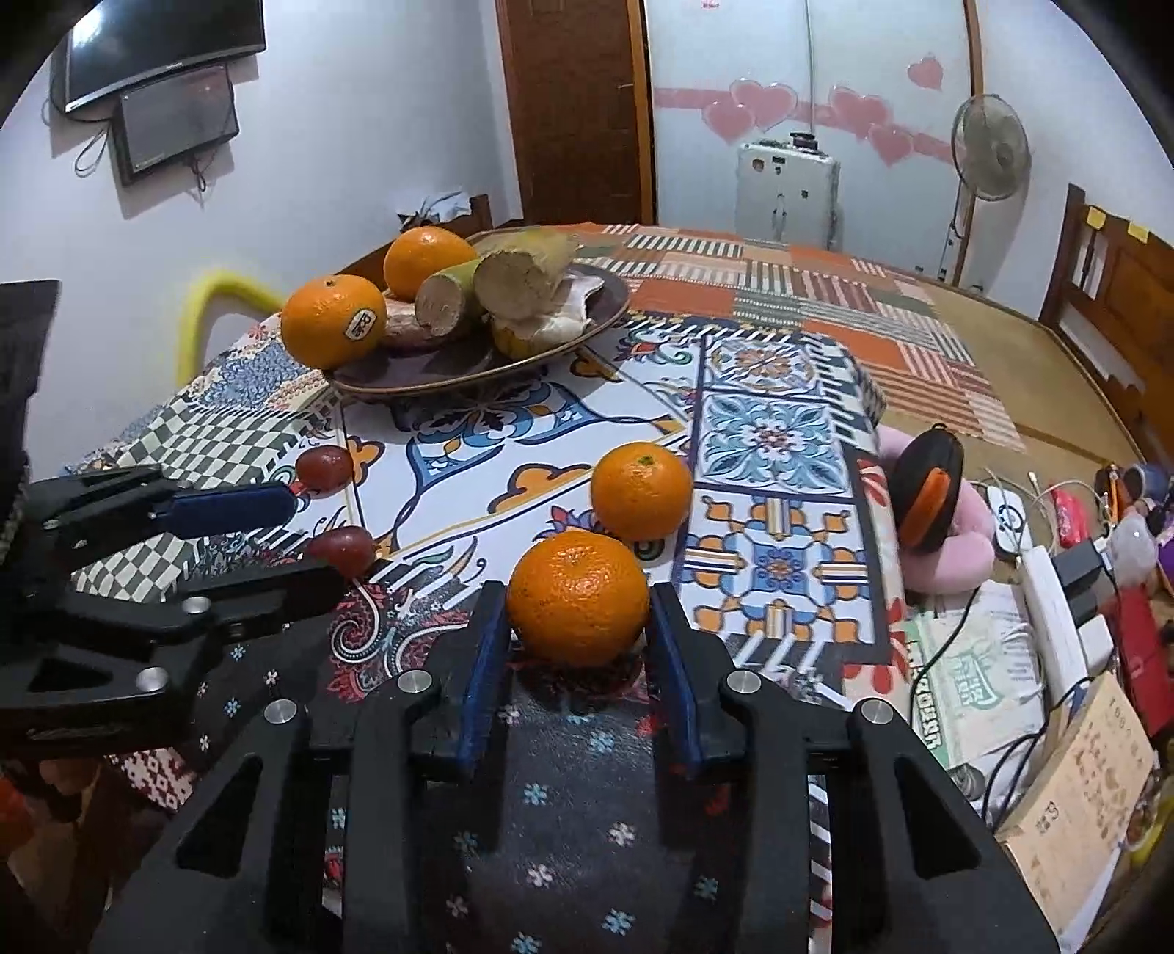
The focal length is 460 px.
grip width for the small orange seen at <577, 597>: 3.6 centimetres
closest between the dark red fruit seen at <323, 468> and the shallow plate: the dark red fruit
